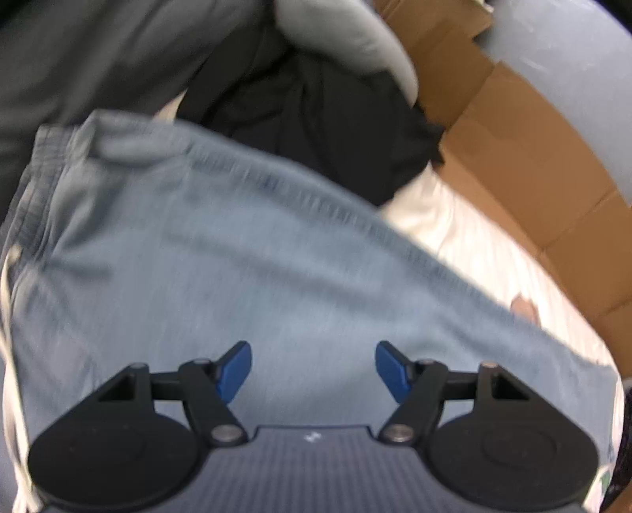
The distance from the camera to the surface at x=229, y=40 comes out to 23.4 cm.
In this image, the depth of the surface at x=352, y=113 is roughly 28.2 cm.
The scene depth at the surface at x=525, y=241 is 45.8 cm.
